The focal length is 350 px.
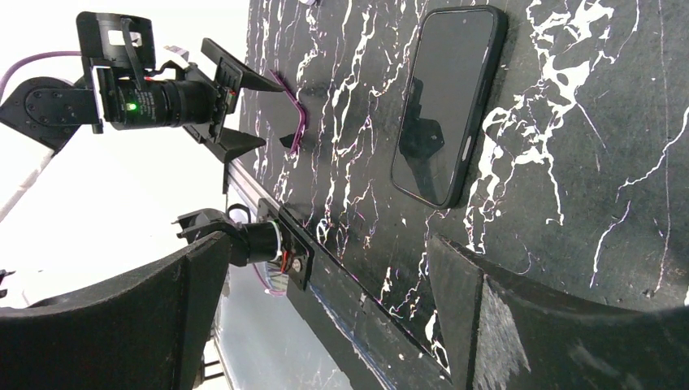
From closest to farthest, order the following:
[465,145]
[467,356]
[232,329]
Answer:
[467,356] < [465,145] < [232,329]

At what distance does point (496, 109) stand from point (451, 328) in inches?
7.28

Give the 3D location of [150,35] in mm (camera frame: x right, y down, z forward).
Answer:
(-211, -178, 379)

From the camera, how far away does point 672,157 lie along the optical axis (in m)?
0.172

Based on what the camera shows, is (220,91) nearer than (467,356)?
No

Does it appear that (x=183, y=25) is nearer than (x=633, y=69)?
No

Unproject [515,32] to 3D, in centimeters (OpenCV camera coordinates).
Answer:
(11.5, -11.1, 23.5)

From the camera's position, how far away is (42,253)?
0.666 metres

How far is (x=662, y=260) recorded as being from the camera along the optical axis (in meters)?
0.177

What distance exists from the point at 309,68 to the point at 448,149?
27.3cm

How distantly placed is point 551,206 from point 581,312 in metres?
0.182

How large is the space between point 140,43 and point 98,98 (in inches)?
2.86

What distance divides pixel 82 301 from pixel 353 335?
0.374 m

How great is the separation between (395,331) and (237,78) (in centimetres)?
34.5

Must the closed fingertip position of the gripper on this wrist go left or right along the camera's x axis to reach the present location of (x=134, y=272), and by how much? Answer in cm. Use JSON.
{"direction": "left", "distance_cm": 5.2}

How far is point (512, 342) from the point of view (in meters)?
0.075

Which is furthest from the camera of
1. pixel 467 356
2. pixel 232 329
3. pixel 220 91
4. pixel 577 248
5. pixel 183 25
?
pixel 232 329

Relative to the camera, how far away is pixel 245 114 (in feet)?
2.254

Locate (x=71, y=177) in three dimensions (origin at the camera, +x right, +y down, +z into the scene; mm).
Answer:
(-505, -39, 642)

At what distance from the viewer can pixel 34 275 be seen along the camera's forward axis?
0.402m

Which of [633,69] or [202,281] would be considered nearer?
[202,281]

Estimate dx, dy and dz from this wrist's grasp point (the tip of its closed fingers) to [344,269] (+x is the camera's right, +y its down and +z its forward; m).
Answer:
(0.007, 0.069, 0.282)

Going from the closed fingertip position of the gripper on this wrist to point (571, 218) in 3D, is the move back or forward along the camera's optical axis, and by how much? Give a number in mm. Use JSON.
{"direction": "forward", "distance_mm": 62}

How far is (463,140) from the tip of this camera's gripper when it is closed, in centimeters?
15.9

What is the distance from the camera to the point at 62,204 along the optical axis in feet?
2.137

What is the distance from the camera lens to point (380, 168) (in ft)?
1.174

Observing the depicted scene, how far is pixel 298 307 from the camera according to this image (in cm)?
53.0
